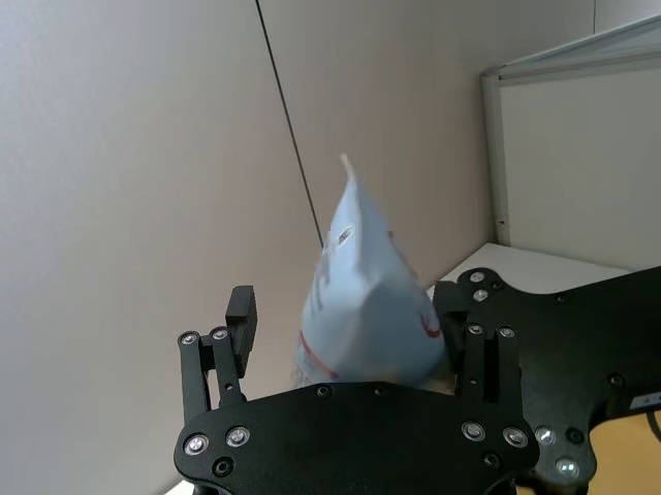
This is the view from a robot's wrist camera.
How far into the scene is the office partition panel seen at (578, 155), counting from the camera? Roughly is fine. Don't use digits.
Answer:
sixty-eight centimetres
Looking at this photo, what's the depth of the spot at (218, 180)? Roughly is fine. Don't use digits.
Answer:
forty-six centimetres
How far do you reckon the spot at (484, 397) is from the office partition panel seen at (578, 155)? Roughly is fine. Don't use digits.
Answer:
sixty-nine centimetres
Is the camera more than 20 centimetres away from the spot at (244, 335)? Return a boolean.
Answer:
false
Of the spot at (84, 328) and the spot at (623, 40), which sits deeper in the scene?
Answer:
the spot at (623, 40)
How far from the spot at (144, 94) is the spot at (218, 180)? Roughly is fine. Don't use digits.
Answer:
eleven centimetres
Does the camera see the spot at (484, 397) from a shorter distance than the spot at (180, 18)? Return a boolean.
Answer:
true
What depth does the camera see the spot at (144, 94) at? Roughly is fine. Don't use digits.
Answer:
thirty-nine centimetres
